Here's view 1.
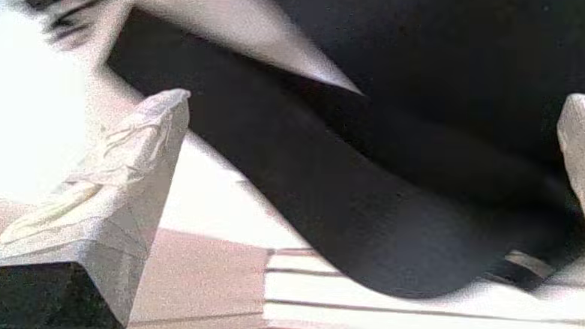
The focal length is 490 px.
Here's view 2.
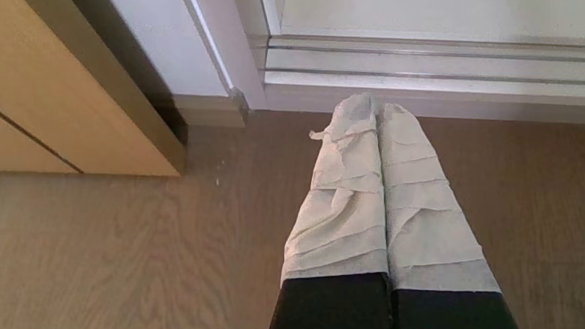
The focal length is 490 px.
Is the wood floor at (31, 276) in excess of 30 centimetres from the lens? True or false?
True
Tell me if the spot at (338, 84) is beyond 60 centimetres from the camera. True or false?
True
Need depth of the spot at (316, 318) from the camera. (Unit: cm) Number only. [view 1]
67.6
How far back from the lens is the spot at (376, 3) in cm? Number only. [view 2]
80.0
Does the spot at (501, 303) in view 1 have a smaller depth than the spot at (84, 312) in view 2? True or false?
True
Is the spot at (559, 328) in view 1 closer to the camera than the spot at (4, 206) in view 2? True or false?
True
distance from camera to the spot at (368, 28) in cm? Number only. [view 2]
78.2
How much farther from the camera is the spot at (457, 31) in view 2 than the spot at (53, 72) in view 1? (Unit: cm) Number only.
46.2
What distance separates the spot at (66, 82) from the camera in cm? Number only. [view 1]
30.9
